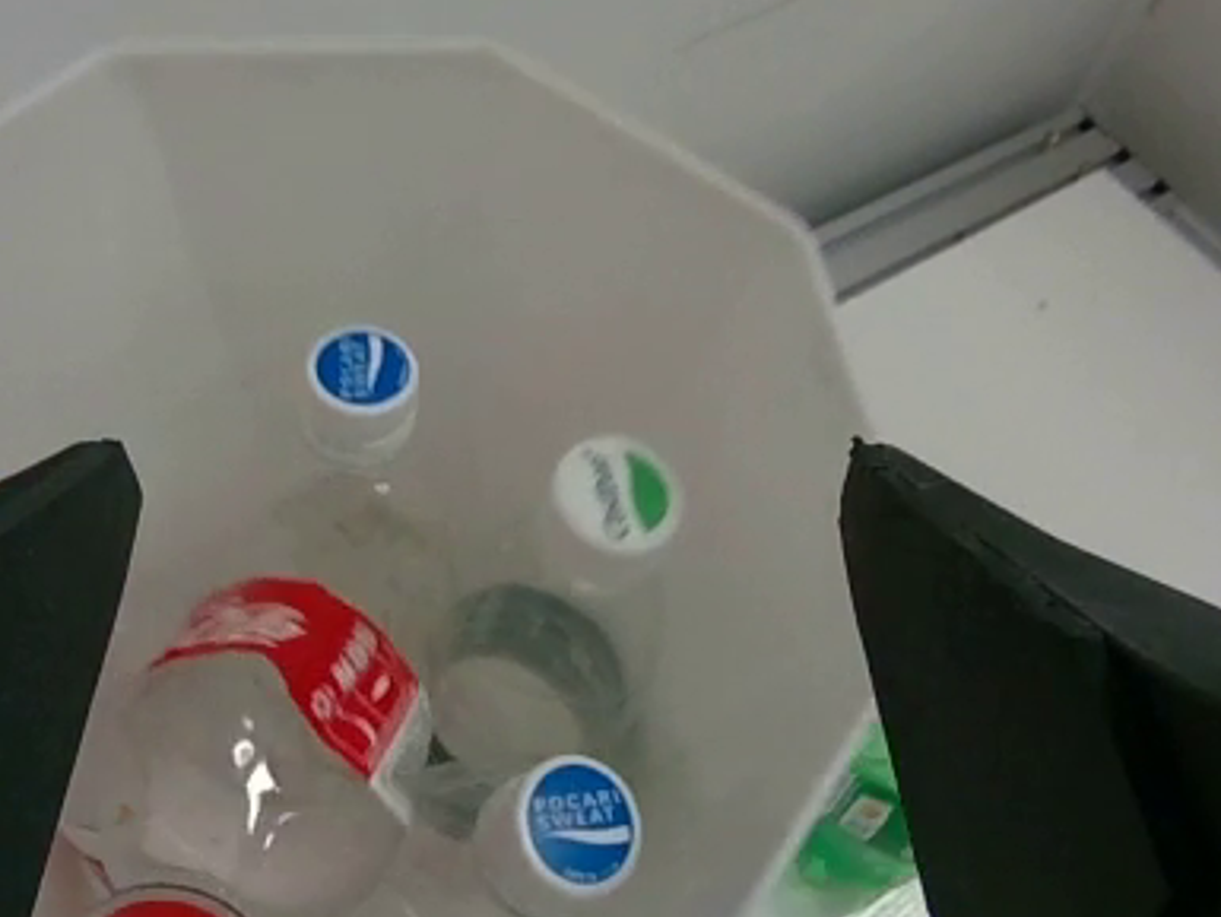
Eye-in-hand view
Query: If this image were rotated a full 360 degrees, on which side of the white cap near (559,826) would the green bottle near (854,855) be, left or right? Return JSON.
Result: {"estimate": "right"}
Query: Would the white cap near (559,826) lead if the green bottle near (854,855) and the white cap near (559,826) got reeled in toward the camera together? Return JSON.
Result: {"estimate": "yes"}
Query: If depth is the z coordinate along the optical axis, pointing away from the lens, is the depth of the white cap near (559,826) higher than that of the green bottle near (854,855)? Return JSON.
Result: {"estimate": "no"}
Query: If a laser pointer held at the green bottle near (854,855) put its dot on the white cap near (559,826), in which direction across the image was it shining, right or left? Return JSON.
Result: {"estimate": "left"}
